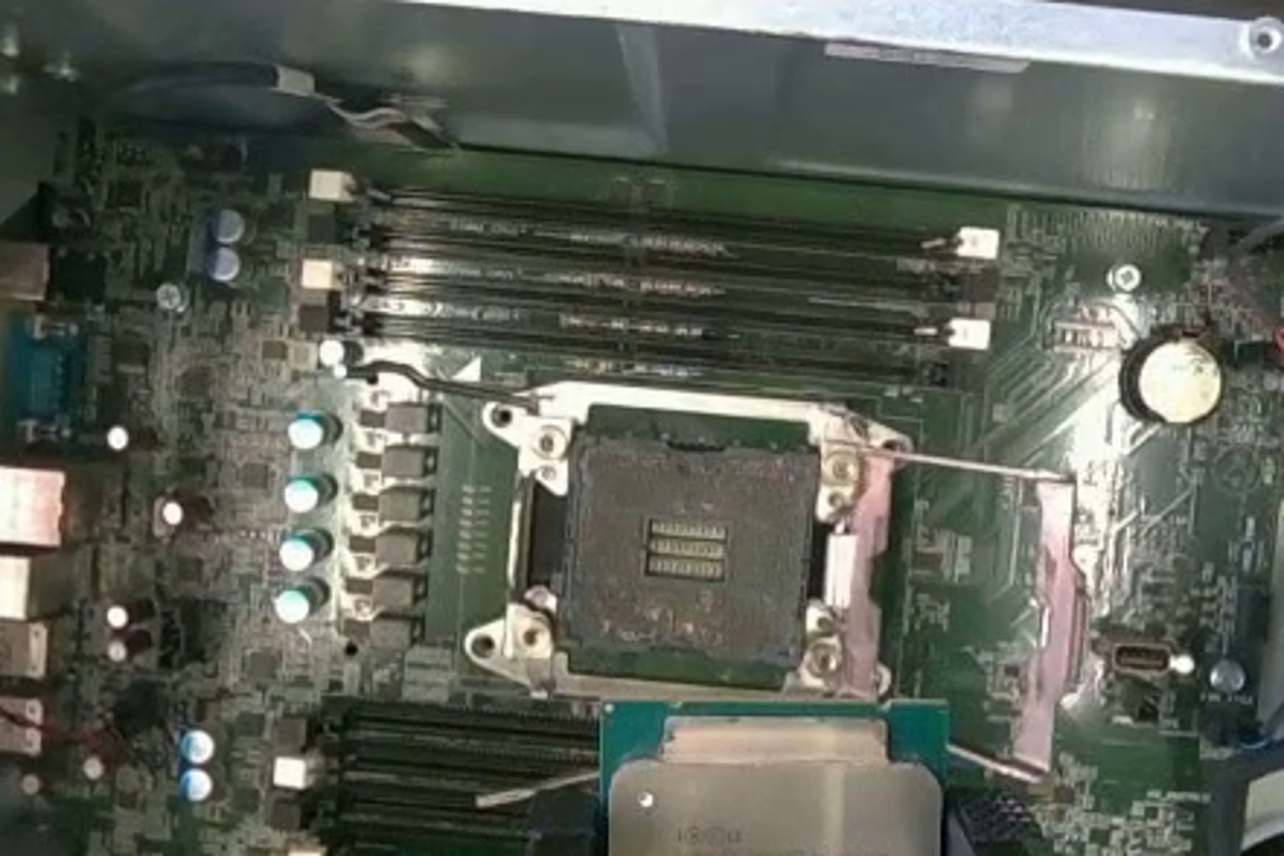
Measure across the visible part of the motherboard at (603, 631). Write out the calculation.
Real size ≈ 29.1 cm
Edge pixels: (64, 598), (1256, 672)
Size in pixels = √((1256 - 64)² + (672 - 598)²) = 1194 px
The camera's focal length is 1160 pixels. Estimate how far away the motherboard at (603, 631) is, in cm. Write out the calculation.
Distance from the camera = focal length × real size / size in pixels = 1160 × 29.1 / 1194 = 28.3 cm
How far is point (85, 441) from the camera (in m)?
0.279
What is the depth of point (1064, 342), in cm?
28.2
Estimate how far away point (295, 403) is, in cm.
28.1
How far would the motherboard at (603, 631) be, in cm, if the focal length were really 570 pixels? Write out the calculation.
Distance from the camera = focal length × real size / size in pixels = 570 × 29.1 / 1194 = 13.9 cm
